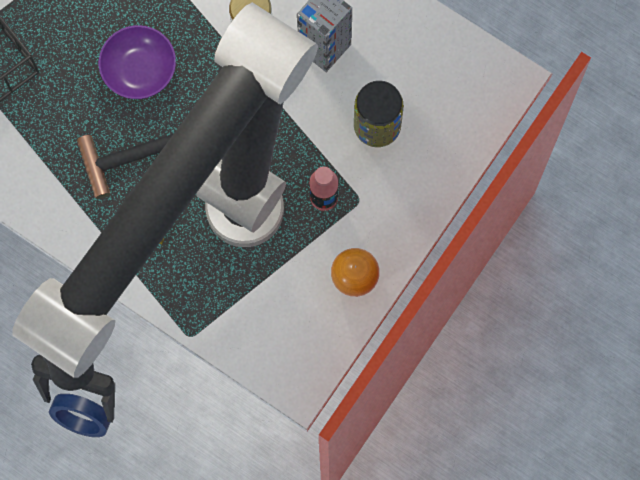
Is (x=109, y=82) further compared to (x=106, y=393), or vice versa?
(x=109, y=82)

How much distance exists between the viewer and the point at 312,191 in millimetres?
3102

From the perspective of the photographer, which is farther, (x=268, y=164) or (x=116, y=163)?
(x=116, y=163)

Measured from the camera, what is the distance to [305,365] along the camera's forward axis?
3130 millimetres

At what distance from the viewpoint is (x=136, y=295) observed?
10.367 ft

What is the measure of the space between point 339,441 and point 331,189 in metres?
0.440

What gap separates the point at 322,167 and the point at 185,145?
0.480 m

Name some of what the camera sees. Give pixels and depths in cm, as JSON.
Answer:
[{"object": "box", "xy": [326, 29], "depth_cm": 307.2}, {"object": "bottle", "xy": [323, 189], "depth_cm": 307.7}]

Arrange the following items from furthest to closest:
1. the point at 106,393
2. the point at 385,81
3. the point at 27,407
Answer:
the point at 27,407 > the point at 385,81 > the point at 106,393

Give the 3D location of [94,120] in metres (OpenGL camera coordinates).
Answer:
(-0.396, 0.210, -3.230)

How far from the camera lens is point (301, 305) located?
315.4 cm

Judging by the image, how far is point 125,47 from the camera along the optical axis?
3.252 metres

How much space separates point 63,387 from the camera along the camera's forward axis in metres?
2.788

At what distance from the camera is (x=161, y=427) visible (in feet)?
12.650

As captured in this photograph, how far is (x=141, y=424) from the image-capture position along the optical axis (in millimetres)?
3857

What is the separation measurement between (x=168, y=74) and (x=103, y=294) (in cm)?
69.1

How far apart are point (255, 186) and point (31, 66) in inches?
21.31

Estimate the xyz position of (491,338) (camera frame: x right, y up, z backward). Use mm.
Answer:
(363, -209, -3895)
